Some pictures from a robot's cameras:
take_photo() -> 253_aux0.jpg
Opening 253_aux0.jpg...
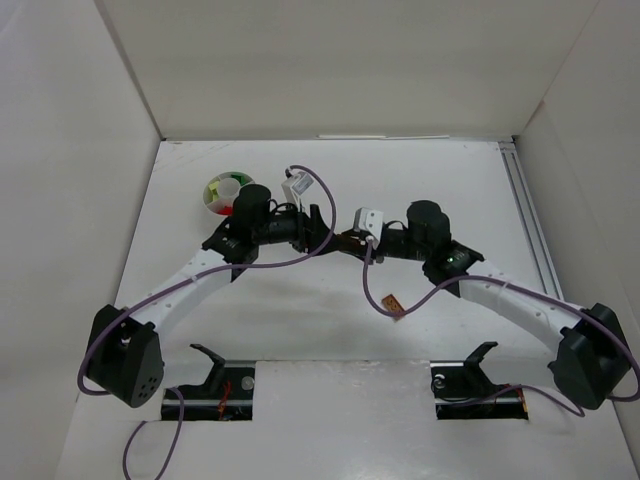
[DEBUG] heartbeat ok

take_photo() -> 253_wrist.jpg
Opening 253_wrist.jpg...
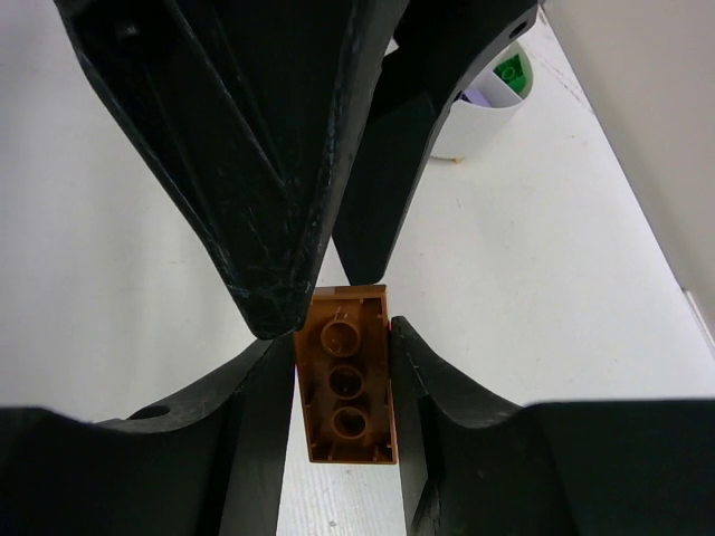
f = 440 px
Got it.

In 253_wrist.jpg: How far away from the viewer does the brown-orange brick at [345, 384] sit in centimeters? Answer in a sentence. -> The brown-orange brick at [345, 384] lies at roughly 14.3 centimetres from the camera.
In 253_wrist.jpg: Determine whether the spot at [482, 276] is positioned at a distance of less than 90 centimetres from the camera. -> Yes
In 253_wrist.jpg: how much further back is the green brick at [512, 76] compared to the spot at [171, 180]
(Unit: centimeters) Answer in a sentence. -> The range offset of the green brick at [512, 76] beyond the spot at [171, 180] is 34.3 centimetres.
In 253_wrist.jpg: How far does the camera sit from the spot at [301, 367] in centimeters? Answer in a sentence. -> Relative to the camera, the spot at [301, 367] sits at a depth of 14.0 centimetres.
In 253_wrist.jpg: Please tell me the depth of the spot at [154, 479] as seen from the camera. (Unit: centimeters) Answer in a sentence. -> The range from the camera to the spot at [154, 479] is 5.1 centimetres.
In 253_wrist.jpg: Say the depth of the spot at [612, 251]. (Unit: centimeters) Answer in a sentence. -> The z-distance from the camera to the spot at [612, 251] is 50.6 centimetres.
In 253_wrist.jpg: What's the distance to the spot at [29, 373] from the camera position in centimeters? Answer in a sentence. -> From the look of it, the spot at [29, 373] is 28.5 centimetres from the camera.
